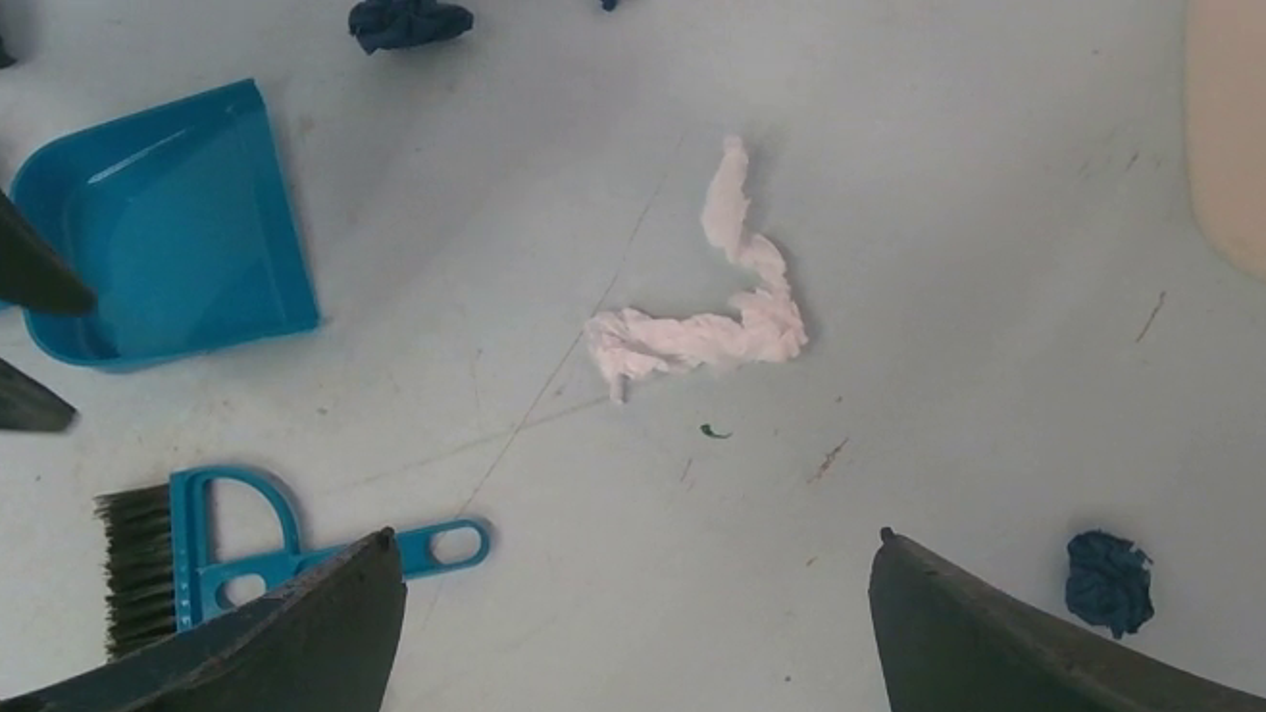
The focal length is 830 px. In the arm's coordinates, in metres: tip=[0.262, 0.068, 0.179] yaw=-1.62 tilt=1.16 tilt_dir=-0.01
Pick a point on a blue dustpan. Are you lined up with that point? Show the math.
Blue dustpan: pixel (152, 195)
Going straight down, the gripper lands at: (676, 621)
Error right in the image ≈ -0.238 m
Error up in the image ≈ 0.194 m
Image right, in the arm's axes = (cos(yaw), sin(yaw)) = (cos(-1.62), sin(-1.62)) = (-0.049, -0.999)
Image up, in the arm's axes = (-sin(yaw), cos(yaw)) = (0.999, -0.049)
Move = error right × image right + error up × image up = -0.238 × (-0.049, -0.999) + 0.194 × (0.999, -0.049) = (0.205, 0.228) m
New position = tip + move = (0.262, 0.068) + (0.205, 0.228) = (0.467, 0.296) m
Length of the move = √(0.205² + 0.228²) = 0.307 m
Lined up (within 0.02 m)? 0.307 ≥ 0.02, so no
